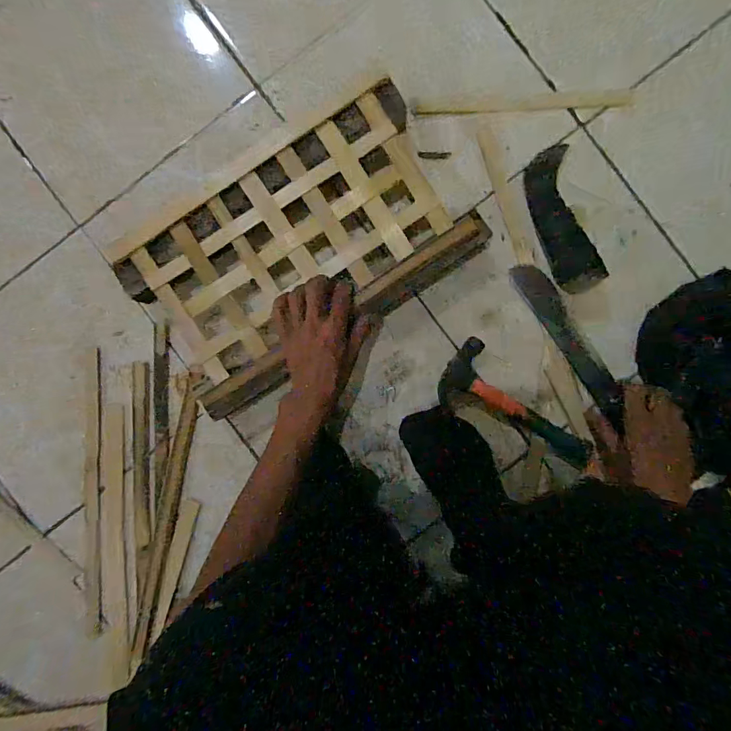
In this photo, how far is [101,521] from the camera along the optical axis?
0.575 meters

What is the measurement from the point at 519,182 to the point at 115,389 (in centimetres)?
59.2

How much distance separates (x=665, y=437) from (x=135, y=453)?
0.652m

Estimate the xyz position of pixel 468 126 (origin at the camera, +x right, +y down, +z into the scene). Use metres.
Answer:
(0.134, -0.311, 0.572)

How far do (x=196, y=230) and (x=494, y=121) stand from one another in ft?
1.323

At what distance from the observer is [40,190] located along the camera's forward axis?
0.606 metres

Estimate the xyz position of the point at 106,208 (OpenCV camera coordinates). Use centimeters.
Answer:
(-34.5, -20.9, 58.7)

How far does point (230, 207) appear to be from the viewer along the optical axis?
522mm

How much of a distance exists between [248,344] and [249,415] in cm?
10.6

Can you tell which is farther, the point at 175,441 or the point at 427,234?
the point at 175,441

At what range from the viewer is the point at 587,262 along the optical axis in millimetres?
548

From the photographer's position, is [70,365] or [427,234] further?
[70,365]

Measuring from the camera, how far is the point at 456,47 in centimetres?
57.6

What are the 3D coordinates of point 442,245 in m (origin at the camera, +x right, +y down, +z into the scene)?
(0.092, -0.143, 0.524)

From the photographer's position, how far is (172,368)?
57.8 cm

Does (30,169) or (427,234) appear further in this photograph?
(30,169)

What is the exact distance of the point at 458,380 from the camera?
56.9 centimetres

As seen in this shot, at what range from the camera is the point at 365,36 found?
22.70 inches

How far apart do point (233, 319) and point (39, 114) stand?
0.411m

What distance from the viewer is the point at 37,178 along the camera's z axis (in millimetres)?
605

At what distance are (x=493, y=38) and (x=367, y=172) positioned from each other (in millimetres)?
257
